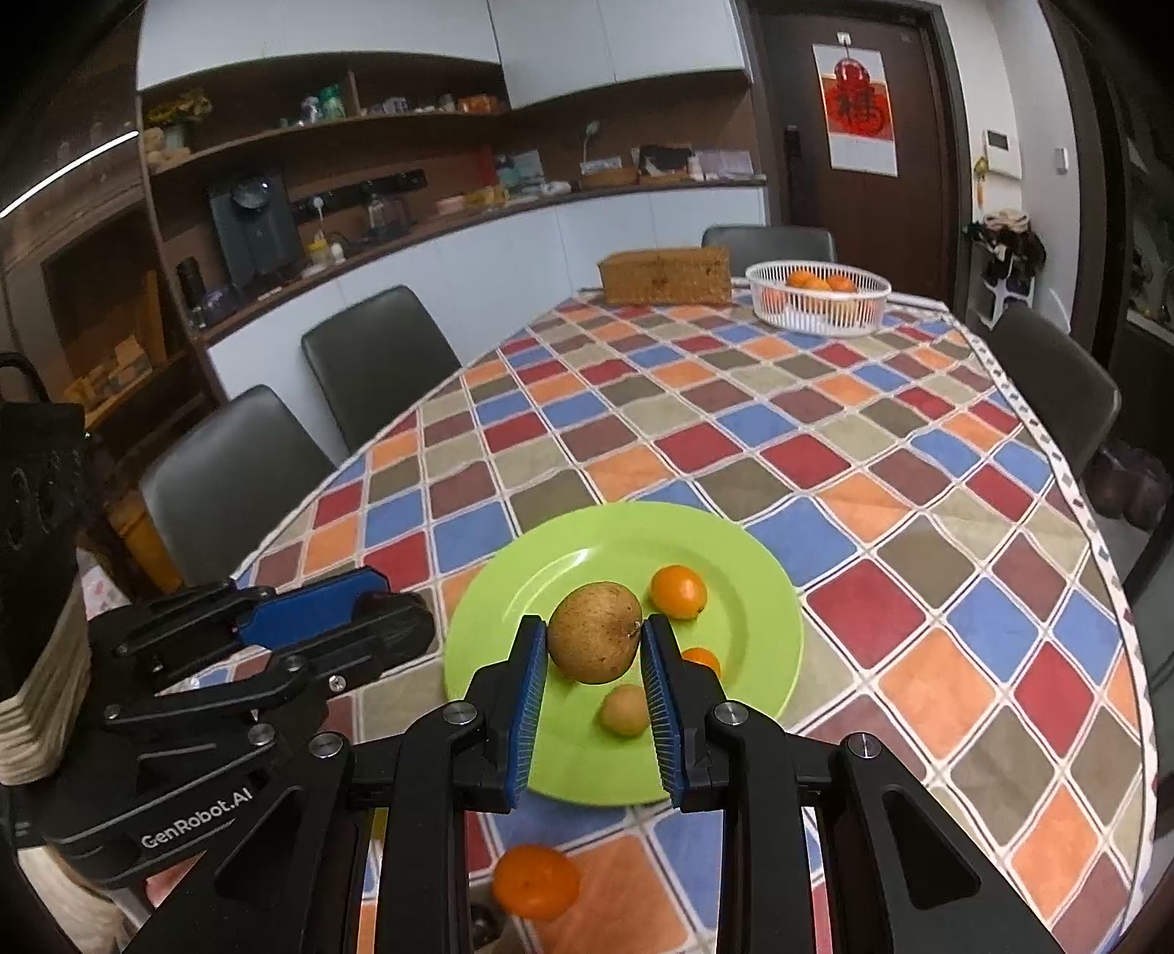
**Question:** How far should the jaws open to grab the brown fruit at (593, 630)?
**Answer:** ~1.0 inches

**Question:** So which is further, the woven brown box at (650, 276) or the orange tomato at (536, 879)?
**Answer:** The woven brown box

